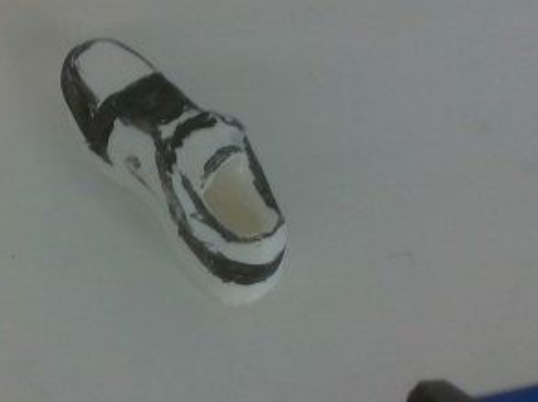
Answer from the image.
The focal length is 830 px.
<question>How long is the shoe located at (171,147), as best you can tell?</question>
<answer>about 16.0cm</answer>
